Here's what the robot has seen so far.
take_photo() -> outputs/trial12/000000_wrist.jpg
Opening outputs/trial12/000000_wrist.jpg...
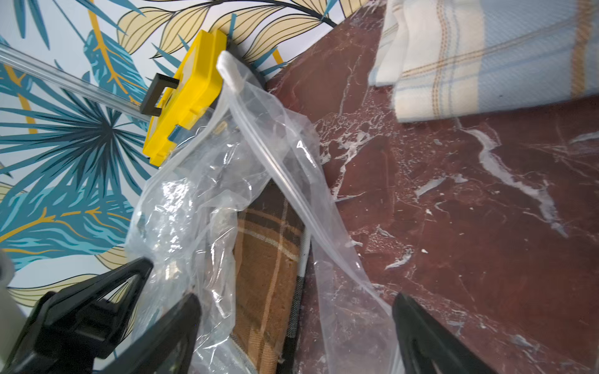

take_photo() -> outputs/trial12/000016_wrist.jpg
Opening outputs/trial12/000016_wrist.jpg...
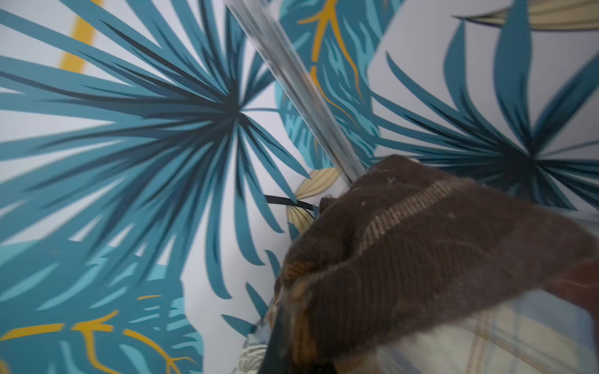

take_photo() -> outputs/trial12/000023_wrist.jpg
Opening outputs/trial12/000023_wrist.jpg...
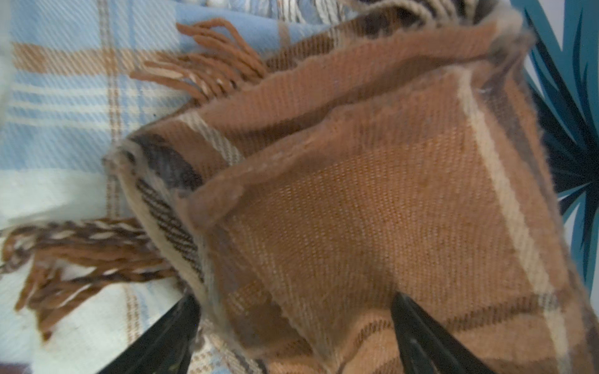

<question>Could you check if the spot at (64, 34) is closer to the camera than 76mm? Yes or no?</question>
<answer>no</answer>
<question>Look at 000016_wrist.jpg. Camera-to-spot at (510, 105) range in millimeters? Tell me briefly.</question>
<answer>The depth of the spot at (510, 105) is 222mm.</answer>
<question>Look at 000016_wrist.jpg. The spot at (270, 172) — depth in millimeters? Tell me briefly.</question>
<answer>The spot at (270, 172) appears at a camera distance of 366mm.</answer>
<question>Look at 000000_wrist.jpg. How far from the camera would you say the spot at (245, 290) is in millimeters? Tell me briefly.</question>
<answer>The camera is separated from the spot at (245, 290) by 318mm.</answer>
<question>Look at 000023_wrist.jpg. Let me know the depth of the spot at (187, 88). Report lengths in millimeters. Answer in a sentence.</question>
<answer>The spot at (187, 88) has a depth from the camera of 100mm.</answer>
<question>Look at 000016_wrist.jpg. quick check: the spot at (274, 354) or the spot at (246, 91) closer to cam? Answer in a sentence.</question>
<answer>Depth-wise, of the spot at (274, 354) and the spot at (246, 91), the nearer is the spot at (274, 354).</answer>
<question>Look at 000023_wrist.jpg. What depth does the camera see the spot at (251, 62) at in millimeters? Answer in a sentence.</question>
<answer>By my estimate, the spot at (251, 62) is 103mm from the camera.</answer>
